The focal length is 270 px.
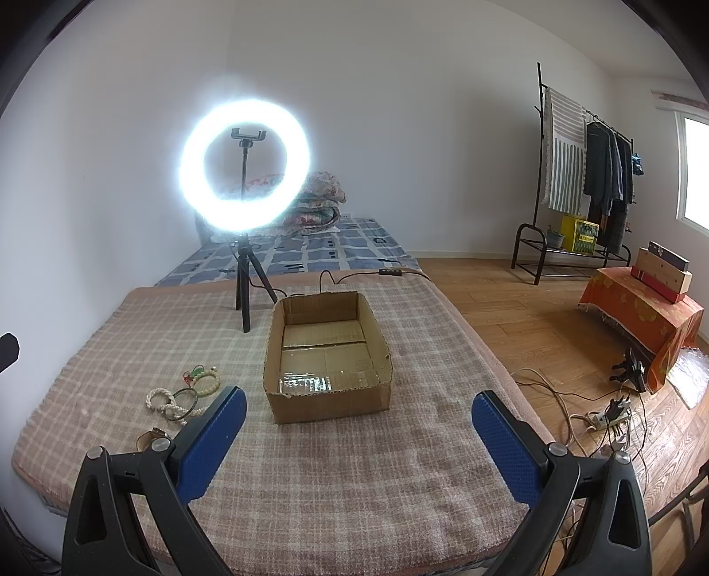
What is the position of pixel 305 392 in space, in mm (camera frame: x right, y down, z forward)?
(-75, 124, 387)

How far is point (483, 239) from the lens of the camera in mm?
1999

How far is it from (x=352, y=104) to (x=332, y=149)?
36.2cm

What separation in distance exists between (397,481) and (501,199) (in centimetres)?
222.1

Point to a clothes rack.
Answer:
[540, 155]

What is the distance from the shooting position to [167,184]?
0.869m

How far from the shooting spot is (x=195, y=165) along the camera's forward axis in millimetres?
425

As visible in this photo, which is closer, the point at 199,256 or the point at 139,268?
the point at 139,268

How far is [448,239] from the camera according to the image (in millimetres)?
1970

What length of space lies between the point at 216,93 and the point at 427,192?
5.292 ft

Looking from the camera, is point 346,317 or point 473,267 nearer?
point 346,317

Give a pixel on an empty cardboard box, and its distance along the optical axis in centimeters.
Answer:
(326, 355), 47.0 centimeters

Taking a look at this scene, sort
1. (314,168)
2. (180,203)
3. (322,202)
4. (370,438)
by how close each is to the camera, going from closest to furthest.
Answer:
(370,438) → (180,203) → (322,202) → (314,168)

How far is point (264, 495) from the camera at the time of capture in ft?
0.808

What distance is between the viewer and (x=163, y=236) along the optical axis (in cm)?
89.8

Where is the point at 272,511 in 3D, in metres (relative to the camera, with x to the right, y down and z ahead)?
(-0.092, 0.223, 0.227)

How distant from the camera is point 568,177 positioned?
1.378 m

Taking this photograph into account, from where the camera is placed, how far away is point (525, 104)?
1443 millimetres

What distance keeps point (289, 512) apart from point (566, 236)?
235.8cm
